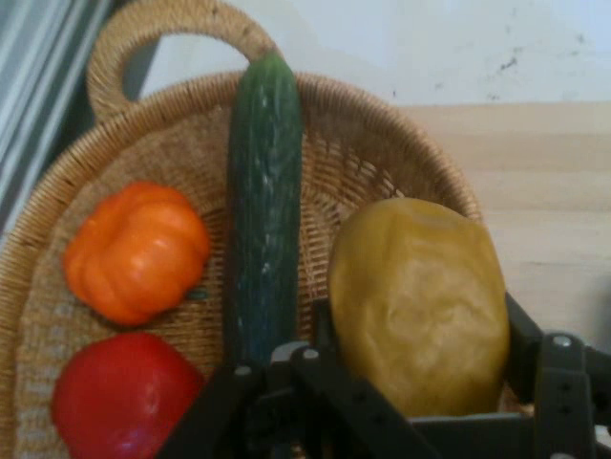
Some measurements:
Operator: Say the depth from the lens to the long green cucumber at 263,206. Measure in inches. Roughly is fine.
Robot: 11
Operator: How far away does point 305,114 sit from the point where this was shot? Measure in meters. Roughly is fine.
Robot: 0.34
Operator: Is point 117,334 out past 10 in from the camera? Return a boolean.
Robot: true
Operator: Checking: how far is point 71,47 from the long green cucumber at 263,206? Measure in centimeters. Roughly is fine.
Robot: 24
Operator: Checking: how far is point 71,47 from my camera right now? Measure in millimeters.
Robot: 430
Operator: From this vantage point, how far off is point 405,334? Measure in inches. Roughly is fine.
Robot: 6
